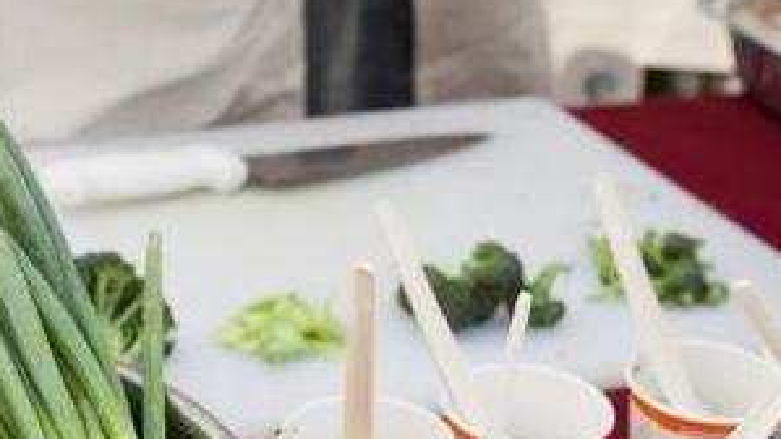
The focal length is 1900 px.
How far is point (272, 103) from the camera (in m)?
1.469
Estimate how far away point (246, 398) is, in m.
1.006
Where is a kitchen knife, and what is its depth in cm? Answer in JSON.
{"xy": [231, 165], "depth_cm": 122.0}
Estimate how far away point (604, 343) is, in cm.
107.1
